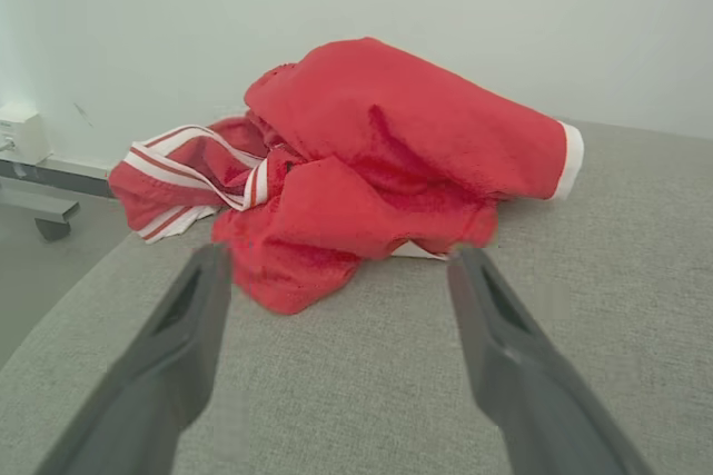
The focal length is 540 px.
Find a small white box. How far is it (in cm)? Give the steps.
Pixel: (16, 122)
Edge pixels: (8, 105), (26, 162)
Size in the image = √((26 - 8)² + (162 - 105)²) = 60 px
Real size ≈ 10.5 cm
Depth = focal length · real size / size in the image = 540 · 10.5 / 60 = 94.5 cm
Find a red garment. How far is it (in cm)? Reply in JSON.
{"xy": [372, 156], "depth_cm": 32.4}
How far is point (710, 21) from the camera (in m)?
0.581
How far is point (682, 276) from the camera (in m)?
0.308
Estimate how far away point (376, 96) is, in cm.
32.1
